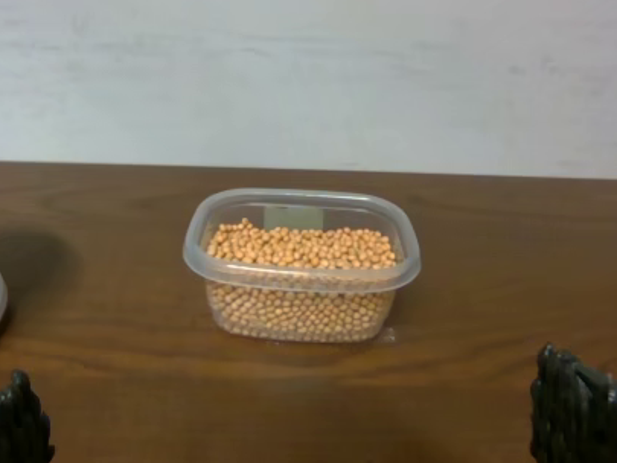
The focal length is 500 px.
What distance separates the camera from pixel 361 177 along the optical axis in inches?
24.14

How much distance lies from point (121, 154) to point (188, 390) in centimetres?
38.7

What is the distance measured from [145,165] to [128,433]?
401 millimetres

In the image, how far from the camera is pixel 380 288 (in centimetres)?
31.3

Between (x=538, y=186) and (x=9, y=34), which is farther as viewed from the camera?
(x=538, y=186)

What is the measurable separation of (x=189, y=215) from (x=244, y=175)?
116 millimetres

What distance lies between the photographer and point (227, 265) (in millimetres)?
306

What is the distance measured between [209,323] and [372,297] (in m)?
0.12

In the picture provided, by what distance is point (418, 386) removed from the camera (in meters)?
0.33

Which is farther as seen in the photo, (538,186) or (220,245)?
(538,186)

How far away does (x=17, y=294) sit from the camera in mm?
376

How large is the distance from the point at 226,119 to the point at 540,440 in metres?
0.54

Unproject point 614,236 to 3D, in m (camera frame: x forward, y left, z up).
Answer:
(0.518, -0.308, -0.006)

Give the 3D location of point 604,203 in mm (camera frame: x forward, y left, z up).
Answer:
(585, -336, 32)

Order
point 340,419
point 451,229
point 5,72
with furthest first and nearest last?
1. point 5,72
2. point 451,229
3. point 340,419

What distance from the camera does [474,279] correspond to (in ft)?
1.43

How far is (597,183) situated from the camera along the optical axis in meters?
0.64

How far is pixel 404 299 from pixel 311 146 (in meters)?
0.27

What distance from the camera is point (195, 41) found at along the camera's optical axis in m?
0.54

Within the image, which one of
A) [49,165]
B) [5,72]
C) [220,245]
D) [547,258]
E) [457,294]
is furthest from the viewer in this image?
[49,165]

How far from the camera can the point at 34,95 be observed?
1.836 feet

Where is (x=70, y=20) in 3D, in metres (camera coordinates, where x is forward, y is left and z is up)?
(0.523, 0.260, 0.231)
